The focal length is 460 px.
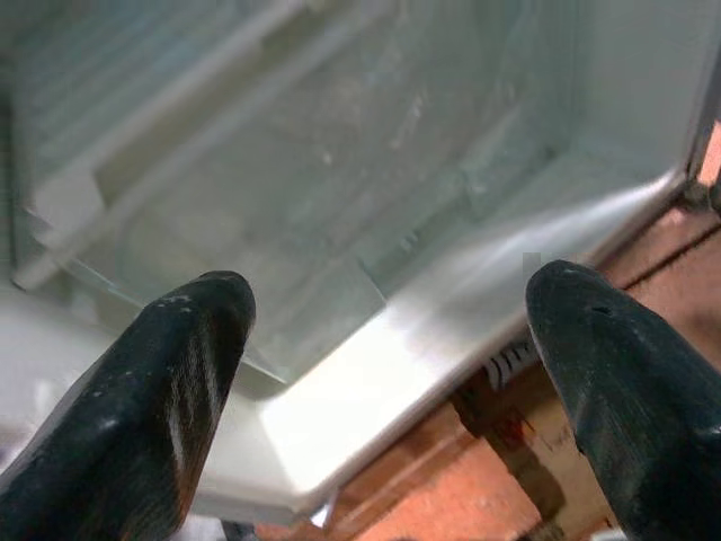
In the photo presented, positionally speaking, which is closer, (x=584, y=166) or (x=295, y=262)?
(x=295, y=262)

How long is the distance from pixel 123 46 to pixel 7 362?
179mm

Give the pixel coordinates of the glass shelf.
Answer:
(294,237)

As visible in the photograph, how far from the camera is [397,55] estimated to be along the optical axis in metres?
0.275

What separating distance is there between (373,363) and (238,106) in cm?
22.8

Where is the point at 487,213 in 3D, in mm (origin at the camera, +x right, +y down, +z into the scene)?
(109, -50, 408)

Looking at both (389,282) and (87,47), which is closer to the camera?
(87,47)

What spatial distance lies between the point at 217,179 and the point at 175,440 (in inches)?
8.35

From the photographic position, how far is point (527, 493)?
1.590 ft

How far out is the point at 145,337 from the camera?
0.217 ft

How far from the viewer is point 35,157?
22.5 cm

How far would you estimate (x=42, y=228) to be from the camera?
21.0 centimetres

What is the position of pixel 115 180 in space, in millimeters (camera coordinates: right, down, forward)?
(-121, -43, 219)

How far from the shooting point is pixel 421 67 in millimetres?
292

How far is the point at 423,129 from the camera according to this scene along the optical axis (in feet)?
1.068

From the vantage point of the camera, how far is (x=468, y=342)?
1.174 ft

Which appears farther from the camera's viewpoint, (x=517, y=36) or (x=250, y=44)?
(x=517, y=36)

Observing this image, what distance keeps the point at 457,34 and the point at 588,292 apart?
263mm
